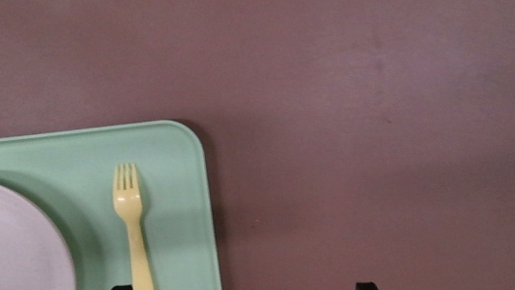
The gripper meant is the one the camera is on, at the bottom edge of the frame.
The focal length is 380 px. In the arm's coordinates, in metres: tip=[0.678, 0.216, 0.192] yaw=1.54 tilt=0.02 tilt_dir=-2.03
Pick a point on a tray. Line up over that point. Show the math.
Tray: pixel (187, 238)
Spot straight below the gripper: (261, 192)
Error right in the image ~ -0.072 m
Error up in the image ~ -0.044 m
Image right, in the arm's axes = (cos(yaw), sin(yaw)) = (cos(1.54), sin(1.54)) = (0.031, 1.000)
Image up, in the arm's axes = (-sin(yaw), cos(yaw)) = (-1.000, 0.031)
Move = error right * image right + error up * image up = -0.072 * (0.031, 1.000) + (-0.044) * (-1.000, 0.031) = (0.042, -0.073) m
Goal = tip + move = (0.678, 0.216) + (0.042, -0.073) = (0.720, 0.143) m
Length of the move = sqrt(0.042**2 + (-0.073)**2) = 0.084 m
Already lined up (within 0.02 m)? 0.084 >= 0.02, so no
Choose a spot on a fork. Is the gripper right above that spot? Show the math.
Fork: pixel (135, 238)
Spot straight below the gripper: (261, 192)
Error right in the image ~ -0.122 m
Error up in the image ~ -0.044 m
Image right, in the arm's axes = (cos(yaw), sin(yaw)) = (cos(1.54), sin(1.54)) = (0.031, 1.000)
Image up, in the arm's axes = (-sin(yaw), cos(yaw)) = (-1.000, 0.031)
Move = error right * image right + error up * image up = -0.122 * (0.031, 1.000) + (-0.044) * (-1.000, 0.031) = (0.040, -0.123) m
Goal = tip + move = (0.678, 0.216) + (0.040, -0.123) = (0.718, 0.093) m
Length of the move = sqrt(0.040**2 + (-0.123)**2) = 0.129 m
Lined up (within 0.02 m)? 0.129 >= 0.02, so no
